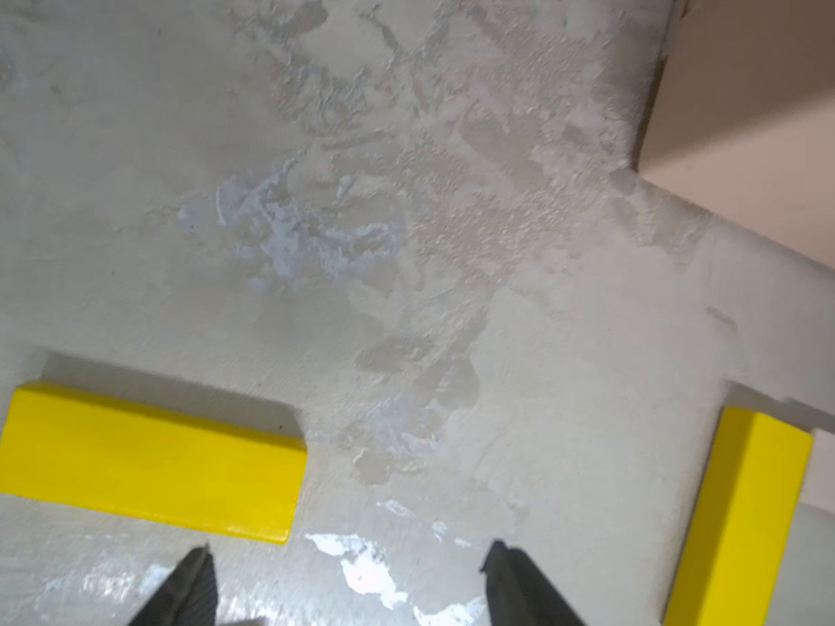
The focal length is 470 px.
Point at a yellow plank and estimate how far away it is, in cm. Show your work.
Pixel: (88, 451)
Edge pixels: (3, 433), (298, 493)
Size in the image = sqrt((298 - 3)^2 + (493 - 433)^2) = 301 px
Actual size ≈ 8.9 cm
Depth = focal length * actual size / size in the image = 470 * 8.9 / 301 = 13.9 cm
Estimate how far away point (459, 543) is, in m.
0.177
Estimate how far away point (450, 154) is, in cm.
18.1
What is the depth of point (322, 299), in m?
0.171
